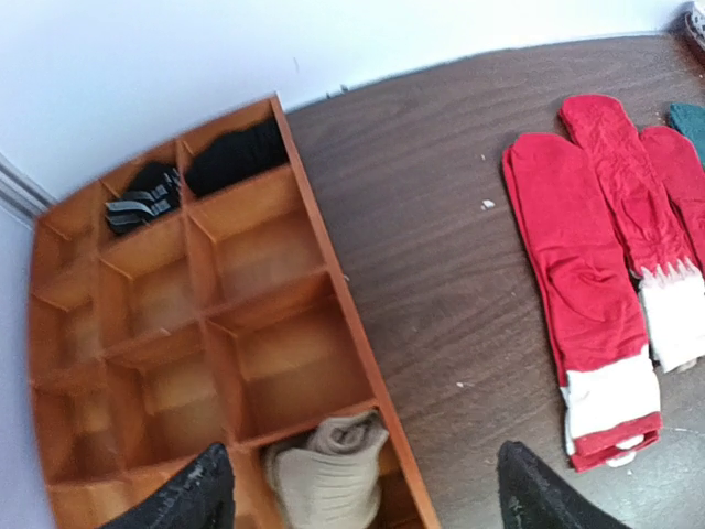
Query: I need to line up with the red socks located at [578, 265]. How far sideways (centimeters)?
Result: right 15.4
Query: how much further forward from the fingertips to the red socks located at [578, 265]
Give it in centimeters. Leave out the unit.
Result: 16.0
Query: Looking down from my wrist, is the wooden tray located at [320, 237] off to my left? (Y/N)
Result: Y.
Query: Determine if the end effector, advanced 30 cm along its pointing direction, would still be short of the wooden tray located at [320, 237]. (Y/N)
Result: N.
